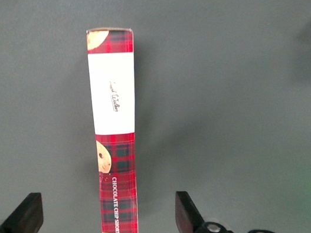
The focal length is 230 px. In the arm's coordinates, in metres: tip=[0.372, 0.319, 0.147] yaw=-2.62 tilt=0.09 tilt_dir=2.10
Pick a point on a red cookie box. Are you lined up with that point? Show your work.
Red cookie box: at (113, 134)
Spot straight below the gripper: (110, 156)
Offset right in the picture ≈ 0.002 m
Offset up in the picture ≈ 0.022 m
Picture right, in the arm's axes = (cos(yaw), sin(yaw)) = (cos(-2.62), sin(-2.62)) = (-0.867, -0.498)
Picture up, in the arm's axes = (-sin(yaw), cos(yaw)) = (0.498, -0.867)
Move = offset right × picture right + offset up × picture up = 0.002 × (-0.867, -0.498) + 0.022 × (0.498, -0.867) = (0.009, -0.020) m
Goal = tip + move = (0.372, 0.319) + (0.009, -0.020) = (0.381, 0.299) m
Distance to move = √(0.009² + (-0.020)²) = 0.022 m
Lined up (within 0.02 m)? 0.022 ≥ 0.02, so no
